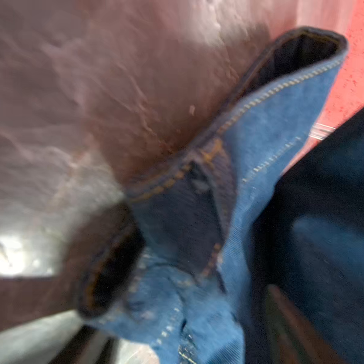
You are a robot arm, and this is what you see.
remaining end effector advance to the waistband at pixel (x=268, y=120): 1.3 in
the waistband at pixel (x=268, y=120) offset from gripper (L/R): right 1.4 in
